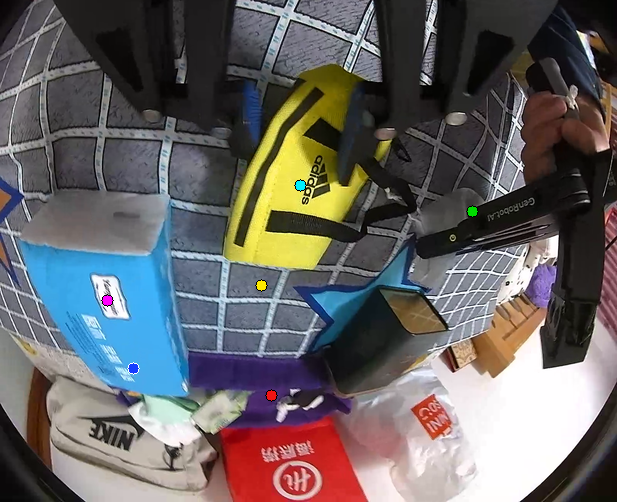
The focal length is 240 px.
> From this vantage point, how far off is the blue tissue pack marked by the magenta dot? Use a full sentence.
The estimated depth of the blue tissue pack marked by the magenta dot from the camera is 0.078m.
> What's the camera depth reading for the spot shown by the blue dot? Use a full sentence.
The camera depth at the spot shown by the blue dot is 0.109m.
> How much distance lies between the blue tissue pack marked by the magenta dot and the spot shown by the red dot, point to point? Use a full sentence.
The distance separating the blue tissue pack marked by the magenta dot and the spot shown by the red dot is roughly 0.301m.
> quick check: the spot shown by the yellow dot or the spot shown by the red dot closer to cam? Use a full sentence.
For the spot shown by the yellow dot versus the spot shown by the red dot, closer to the camera is the spot shown by the yellow dot.
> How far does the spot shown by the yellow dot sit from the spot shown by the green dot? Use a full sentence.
Measured in 3D, the distance from the spot shown by the green dot to the spot shown by the yellow dot is 0.152m.
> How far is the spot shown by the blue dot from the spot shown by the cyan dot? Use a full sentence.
The spot shown by the blue dot and the spot shown by the cyan dot are 0.156m apart.
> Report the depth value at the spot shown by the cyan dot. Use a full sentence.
The distance from the camera to the spot shown by the cyan dot is 0.108m.
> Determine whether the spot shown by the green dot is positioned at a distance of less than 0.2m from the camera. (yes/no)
yes
